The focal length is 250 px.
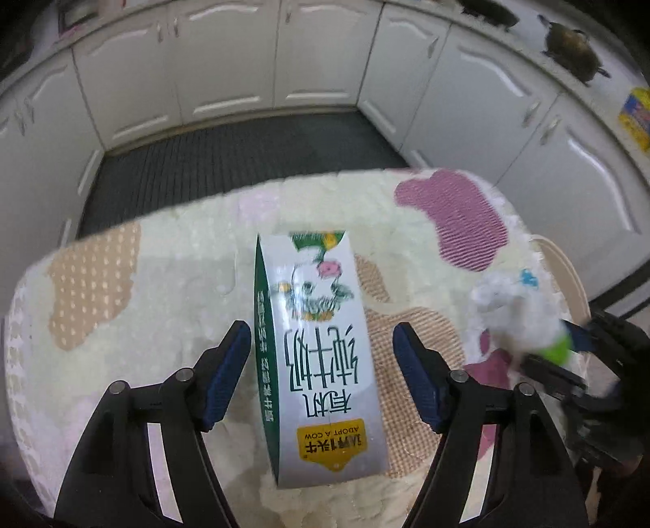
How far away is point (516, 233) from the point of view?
0.206 m

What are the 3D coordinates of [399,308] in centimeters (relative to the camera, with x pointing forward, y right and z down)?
(15.0, 4.9, 2.7)

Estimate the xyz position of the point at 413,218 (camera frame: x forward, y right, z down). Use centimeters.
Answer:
(19.0, 7.4, -3.8)

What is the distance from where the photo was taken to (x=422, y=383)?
7.7 centimetres

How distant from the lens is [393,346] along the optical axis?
0.111m

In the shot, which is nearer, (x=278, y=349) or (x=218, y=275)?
(x=278, y=349)

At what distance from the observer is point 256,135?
39.71 inches

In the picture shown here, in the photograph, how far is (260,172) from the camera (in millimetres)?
897

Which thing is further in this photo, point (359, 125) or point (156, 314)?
point (359, 125)

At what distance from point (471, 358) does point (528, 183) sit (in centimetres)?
64.6

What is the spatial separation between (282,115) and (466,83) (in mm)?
902

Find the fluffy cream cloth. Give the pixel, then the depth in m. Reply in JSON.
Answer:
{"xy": [170, 252], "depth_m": 0.146}

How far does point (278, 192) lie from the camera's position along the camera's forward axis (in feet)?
0.601

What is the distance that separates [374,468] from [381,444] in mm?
12

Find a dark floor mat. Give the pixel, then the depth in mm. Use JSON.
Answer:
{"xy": [243, 154], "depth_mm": 937}

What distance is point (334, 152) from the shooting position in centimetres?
101.0

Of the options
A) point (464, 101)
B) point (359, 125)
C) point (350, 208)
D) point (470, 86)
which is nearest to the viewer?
point (350, 208)

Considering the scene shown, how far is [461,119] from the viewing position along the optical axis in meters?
0.625
